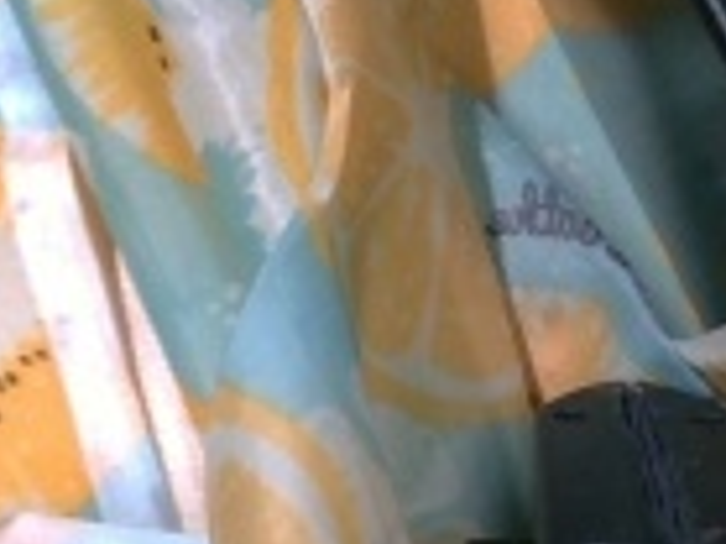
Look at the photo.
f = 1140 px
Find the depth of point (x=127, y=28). 135 millimetres
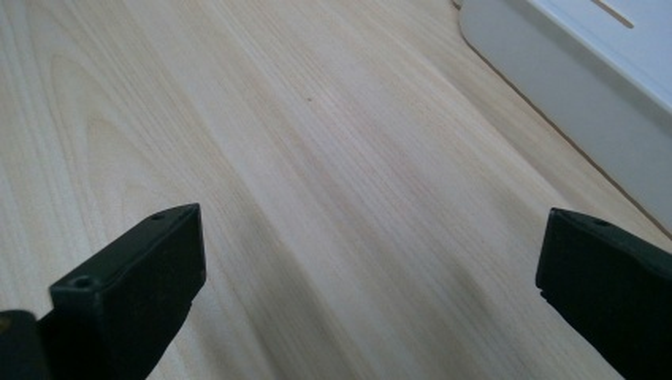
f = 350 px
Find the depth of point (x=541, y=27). 122 millimetres
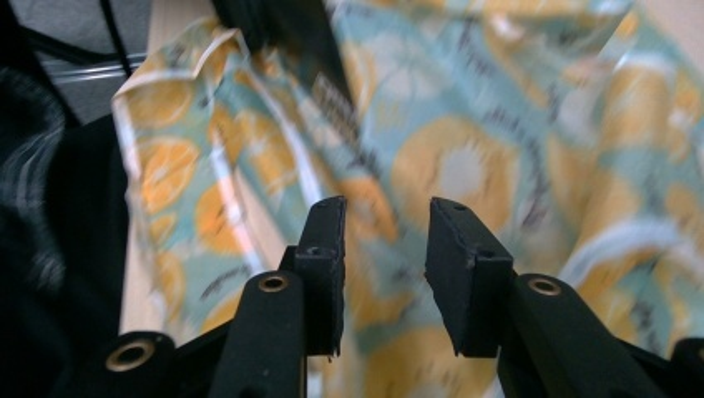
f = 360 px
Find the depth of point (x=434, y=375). 159 millimetres
